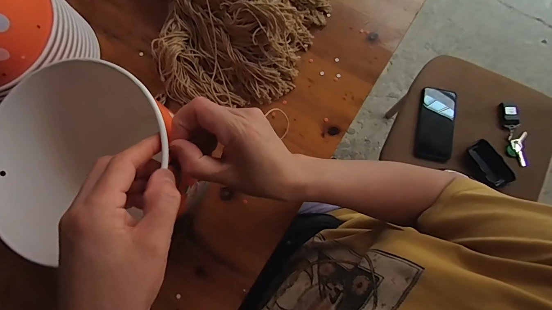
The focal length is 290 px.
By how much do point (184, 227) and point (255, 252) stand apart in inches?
3.62

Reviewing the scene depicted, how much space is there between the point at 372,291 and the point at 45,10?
0.432m

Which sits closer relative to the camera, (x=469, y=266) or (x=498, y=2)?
(x=469, y=266)

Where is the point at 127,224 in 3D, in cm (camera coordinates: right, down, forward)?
(-9.3, 4.3, 18.4)

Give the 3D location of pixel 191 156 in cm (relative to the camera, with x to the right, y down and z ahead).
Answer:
(-6.5, 0.1, 22.7)

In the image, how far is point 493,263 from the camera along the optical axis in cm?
22.2

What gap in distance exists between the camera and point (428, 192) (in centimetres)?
32.1

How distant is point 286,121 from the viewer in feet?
1.253

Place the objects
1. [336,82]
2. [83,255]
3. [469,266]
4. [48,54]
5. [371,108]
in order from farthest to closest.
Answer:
[371,108]
[336,82]
[48,54]
[469,266]
[83,255]

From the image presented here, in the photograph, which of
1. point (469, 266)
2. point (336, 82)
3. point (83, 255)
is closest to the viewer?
point (83, 255)

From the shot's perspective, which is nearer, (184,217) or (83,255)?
(83,255)

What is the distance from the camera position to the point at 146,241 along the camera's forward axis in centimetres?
17.7

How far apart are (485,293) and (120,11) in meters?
0.515

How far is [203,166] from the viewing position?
9.00 inches

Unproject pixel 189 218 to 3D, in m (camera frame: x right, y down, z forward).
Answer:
(-0.106, 0.078, 0.359)

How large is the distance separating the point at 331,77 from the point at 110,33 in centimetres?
31.1

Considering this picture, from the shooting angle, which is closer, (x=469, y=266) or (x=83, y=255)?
(x=83, y=255)

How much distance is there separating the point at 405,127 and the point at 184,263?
0.552 metres

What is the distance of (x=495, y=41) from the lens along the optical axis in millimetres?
1161

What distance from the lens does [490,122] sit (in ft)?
2.195

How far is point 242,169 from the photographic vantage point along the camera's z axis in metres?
0.238

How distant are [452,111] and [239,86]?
529mm

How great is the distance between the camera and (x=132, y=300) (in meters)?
0.166
